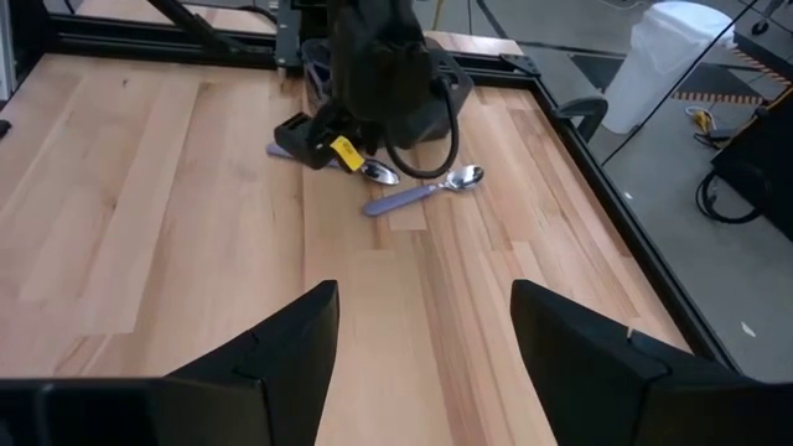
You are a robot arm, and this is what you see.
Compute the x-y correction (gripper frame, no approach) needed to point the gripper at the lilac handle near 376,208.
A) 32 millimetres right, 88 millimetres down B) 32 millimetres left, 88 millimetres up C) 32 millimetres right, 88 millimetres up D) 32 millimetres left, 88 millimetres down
D)
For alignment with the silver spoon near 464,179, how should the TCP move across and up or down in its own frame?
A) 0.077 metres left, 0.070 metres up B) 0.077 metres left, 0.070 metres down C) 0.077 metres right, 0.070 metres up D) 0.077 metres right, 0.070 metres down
D)
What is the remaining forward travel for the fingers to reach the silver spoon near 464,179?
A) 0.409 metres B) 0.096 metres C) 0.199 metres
A)
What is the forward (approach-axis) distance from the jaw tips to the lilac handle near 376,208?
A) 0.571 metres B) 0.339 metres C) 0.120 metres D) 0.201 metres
B)
